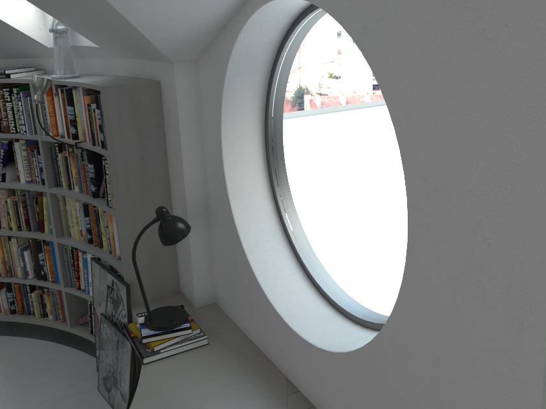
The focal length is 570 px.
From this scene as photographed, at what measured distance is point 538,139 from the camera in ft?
4.31

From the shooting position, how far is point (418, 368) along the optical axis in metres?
1.89

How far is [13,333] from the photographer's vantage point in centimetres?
466

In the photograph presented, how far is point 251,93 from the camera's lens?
297cm

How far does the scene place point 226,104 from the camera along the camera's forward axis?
2937 millimetres

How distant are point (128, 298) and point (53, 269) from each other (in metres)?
1.13

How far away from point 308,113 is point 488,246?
1887 centimetres

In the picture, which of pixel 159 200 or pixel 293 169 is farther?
pixel 293 169

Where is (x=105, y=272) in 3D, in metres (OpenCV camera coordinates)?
(-1.08, 0.44, 3.74)

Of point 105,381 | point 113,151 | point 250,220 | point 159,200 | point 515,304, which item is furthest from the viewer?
point 105,381

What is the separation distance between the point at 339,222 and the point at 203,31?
17.2 meters

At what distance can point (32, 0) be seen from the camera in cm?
313

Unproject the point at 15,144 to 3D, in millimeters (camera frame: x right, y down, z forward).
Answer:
(-1867, -435, 4149)

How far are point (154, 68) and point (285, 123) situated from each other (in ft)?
54.7

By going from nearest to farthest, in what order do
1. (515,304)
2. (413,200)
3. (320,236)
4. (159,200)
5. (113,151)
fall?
(515,304) → (413,200) → (113,151) → (159,200) → (320,236)

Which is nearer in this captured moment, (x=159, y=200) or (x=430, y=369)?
(x=430, y=369)

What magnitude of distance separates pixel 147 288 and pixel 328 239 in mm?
15904

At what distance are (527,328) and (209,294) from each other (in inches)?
92.6

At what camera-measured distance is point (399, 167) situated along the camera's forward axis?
21.0 meters

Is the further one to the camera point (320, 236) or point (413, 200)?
point (320, 236)

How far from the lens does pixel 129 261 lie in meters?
3.54

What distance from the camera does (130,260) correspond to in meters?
3.54

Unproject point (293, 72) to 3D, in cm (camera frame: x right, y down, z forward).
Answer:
(104, -667, 2862)
